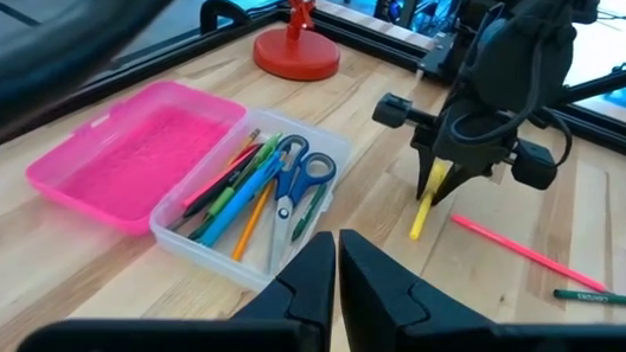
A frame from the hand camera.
how far the surface at 562,71 from the surface at 249,82
A: 0.23 m B: 1.39 m C: 0.42 m D: 0.76 m
C
Depth to the surface at 221,14, please.
A: 0.32 m B: 0.70 m C: 3.27 m D: 1.51 m
B
What's the 3D distance the surface at 500,286 to the surface at 555,53?
A: 0.11 m B: 0.97 m C: 0.22 m D: 0.46 m
C
From where this photo was taken, how far away is the surface at 302,129?
A: 0.46 m B: 0.91 m
A
Which object, the surface at 555,53 or the surface at 293,287, has more distance to the camera?
A: the surface at 555,53 B: the surface at 293,287
A
